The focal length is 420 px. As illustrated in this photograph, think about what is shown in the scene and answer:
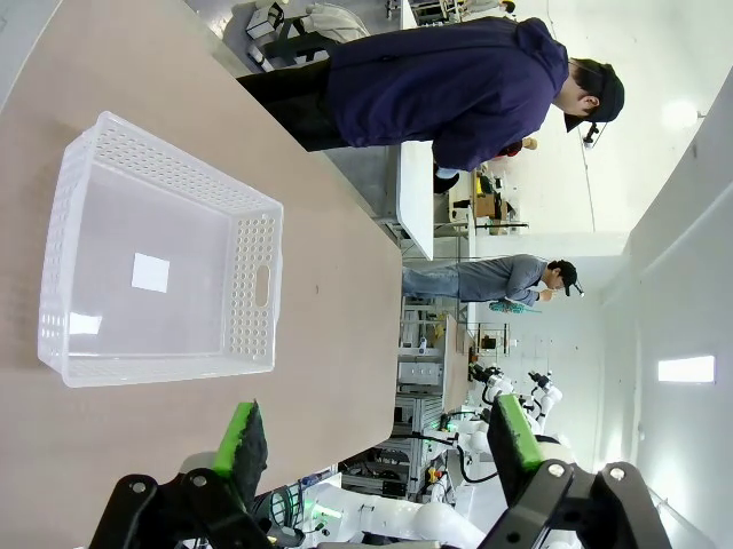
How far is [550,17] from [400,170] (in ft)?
12.317

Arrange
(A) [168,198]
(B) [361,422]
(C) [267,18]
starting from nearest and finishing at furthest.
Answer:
(A) [168,198]
(B) [361,422]
(C) [267,18]

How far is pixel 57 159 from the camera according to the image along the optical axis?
0.317 metres

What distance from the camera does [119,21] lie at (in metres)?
0.368

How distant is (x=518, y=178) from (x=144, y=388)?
4215mm

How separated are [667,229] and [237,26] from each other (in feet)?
13.104

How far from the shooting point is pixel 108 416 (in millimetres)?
372

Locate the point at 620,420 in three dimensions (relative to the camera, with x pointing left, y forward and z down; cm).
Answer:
(-297.8, 388.3, 155.3)

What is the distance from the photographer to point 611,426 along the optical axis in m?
4.085

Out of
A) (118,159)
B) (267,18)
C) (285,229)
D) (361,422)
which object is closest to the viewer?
(118,159)

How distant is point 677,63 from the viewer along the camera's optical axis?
2.986m

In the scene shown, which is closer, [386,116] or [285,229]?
[285,229]

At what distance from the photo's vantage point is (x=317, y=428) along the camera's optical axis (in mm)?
947

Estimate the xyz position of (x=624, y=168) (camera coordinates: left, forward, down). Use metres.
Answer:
(-2.719, 3.513, -1.170)

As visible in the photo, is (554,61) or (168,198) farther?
(554,61)

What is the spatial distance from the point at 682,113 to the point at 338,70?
161.98 inches

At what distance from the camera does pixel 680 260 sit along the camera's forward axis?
9.811 feet

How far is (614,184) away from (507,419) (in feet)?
14.639

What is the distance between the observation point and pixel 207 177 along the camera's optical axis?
445 mm

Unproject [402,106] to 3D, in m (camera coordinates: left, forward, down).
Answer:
(-0.117, 1.011, -0.460)

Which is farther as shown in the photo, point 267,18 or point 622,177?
point 622,177

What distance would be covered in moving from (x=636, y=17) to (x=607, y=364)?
4.119 meters

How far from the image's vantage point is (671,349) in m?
3.061
